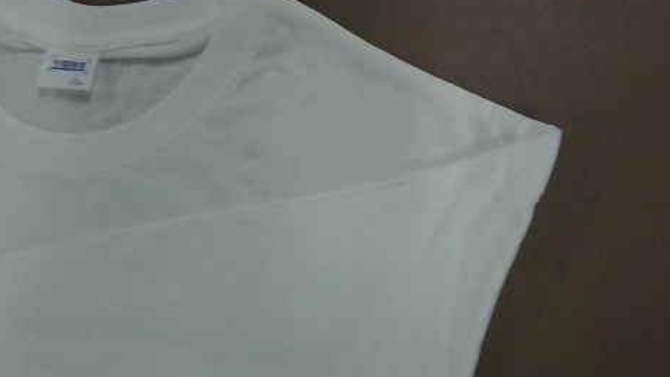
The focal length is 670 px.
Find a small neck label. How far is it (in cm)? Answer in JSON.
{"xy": [67, 68], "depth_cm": 37.4}
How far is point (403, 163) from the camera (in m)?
0.364
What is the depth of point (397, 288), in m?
0.357
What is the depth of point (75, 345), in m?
0.358
